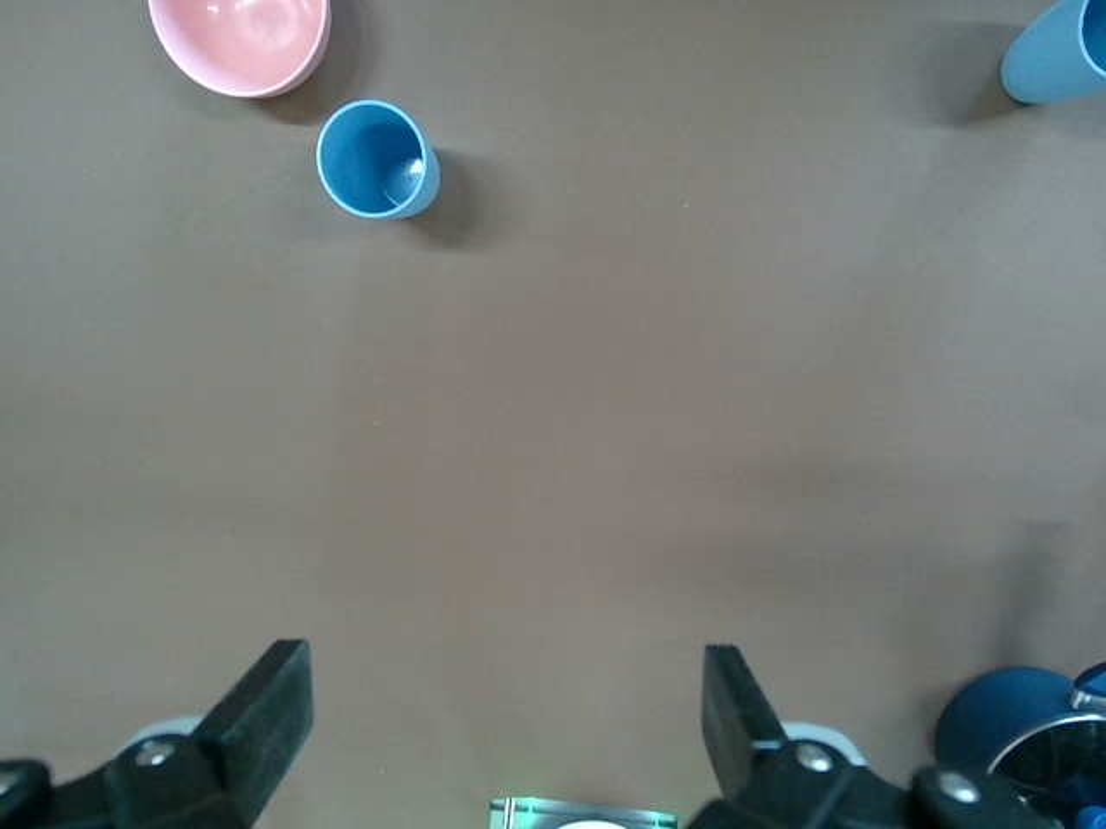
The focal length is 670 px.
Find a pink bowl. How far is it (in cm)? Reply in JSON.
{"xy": [239, 47], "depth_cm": 54.2}
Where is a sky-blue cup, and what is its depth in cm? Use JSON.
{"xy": [374, 156], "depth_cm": 54.6}
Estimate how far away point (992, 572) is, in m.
0.632
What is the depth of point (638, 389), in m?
0.606
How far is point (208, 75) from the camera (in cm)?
51.8
